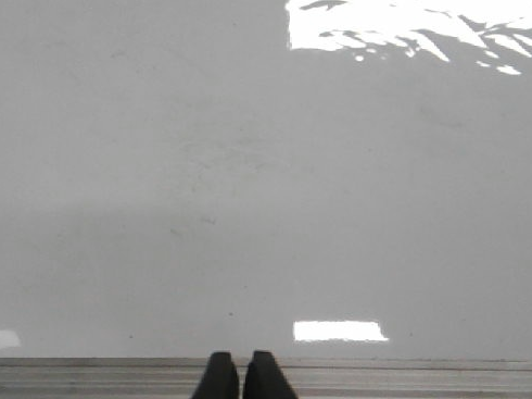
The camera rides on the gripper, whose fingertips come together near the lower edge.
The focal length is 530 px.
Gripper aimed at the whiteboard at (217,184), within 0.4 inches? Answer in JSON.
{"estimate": false}
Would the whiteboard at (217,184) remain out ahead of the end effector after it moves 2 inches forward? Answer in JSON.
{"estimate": true}
